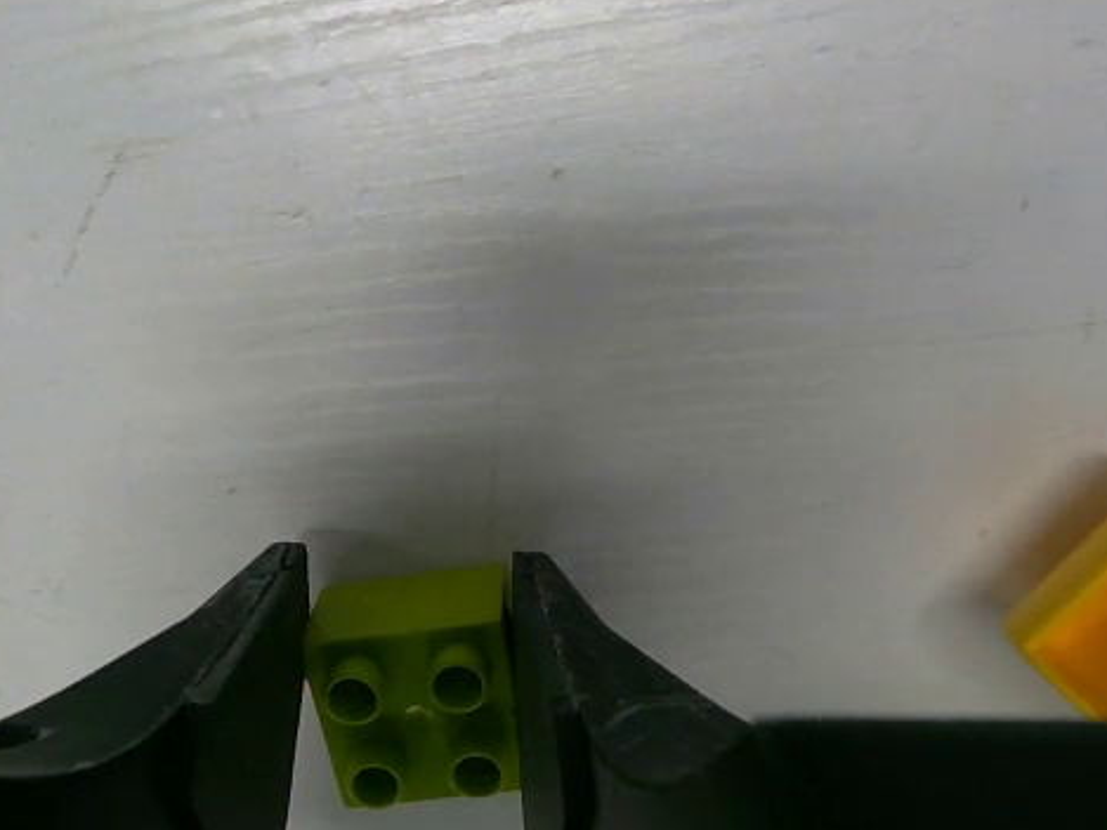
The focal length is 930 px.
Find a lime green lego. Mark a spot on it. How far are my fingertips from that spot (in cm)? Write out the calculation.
Where the fingertips would meet: pixel (411, 571), depth ≈ 14.9 cm
Lime green lego: pixel (407, 659), depth ≈ 13.7 cm
Forward = object depth - fingertip depth = 13.7 - 14.9 = -1.2 cm
Right of the fingertips ≈ 0.0 cm
Down from the fingertips ≈ 1.2 cm
Straight-line distance = √(forward² + right² + down²) = √((-1.2)² + 0.0² + 1.2²) = 1.7 cm
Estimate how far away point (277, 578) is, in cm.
12.6
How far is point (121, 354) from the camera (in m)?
0.147
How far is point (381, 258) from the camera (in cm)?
13.8
